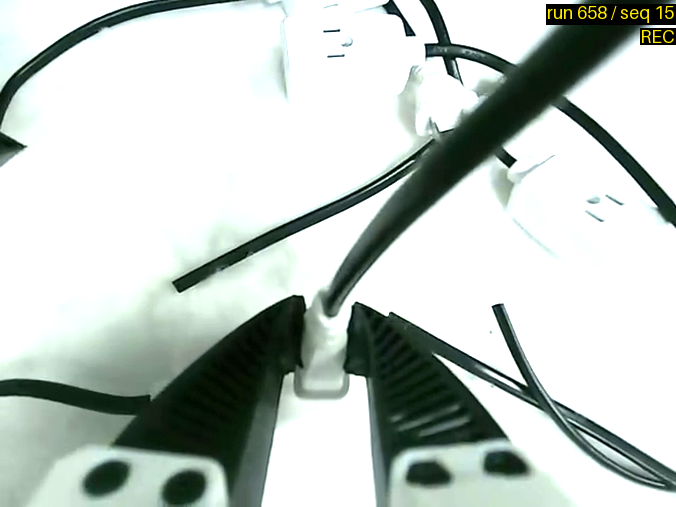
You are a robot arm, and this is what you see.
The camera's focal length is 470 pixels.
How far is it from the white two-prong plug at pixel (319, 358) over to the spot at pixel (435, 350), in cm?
5.0cm.
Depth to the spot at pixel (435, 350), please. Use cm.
16.0cm.
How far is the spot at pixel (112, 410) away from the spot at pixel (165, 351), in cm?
2.2cm.
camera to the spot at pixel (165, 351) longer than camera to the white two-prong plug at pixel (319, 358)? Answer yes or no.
Yes.
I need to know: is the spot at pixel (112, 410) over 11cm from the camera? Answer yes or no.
Yes.
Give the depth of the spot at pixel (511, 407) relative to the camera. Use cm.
16.5cm.
